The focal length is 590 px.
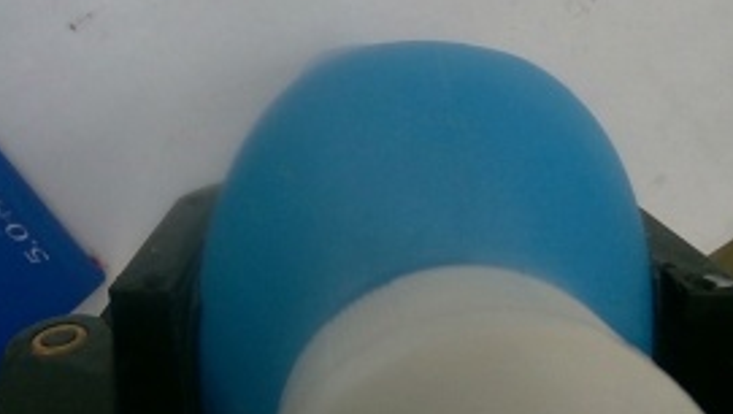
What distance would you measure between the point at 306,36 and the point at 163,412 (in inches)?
6.57

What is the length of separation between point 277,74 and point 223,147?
1.38 inches

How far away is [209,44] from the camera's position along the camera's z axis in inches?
8.44

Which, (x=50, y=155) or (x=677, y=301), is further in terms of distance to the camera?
(x=50, y=155)

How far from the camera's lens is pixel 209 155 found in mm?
224

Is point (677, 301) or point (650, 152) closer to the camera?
point (677, 301)

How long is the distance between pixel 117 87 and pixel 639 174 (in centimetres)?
20.7

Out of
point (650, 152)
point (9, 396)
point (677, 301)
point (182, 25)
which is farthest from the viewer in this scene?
point (650, 152)

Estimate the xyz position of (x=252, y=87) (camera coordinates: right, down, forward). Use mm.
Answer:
(-43, -45, 219)

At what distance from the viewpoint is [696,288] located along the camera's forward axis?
79 millimetres

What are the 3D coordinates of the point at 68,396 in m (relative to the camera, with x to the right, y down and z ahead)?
(-0.031, 0.020, 0.060)

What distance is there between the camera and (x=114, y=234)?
0.748 feet

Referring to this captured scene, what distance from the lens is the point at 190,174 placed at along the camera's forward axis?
0.23 metres

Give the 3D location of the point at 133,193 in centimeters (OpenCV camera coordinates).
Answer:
(-9.1, -0.5, 22.5)

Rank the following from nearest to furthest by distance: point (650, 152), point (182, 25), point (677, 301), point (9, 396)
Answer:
point (9, 396)
point (677, 301)
point (182, 25)
point (650, 152)

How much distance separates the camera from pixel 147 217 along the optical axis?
0.23m

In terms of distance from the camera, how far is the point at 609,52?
0.23 meters

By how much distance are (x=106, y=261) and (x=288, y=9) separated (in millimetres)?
121

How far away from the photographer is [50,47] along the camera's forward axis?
0.688ft

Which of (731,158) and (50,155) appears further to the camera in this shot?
(731,158)

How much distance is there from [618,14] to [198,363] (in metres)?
0.21

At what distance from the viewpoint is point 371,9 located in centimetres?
21.6

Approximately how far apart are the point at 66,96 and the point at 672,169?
0.24 meters
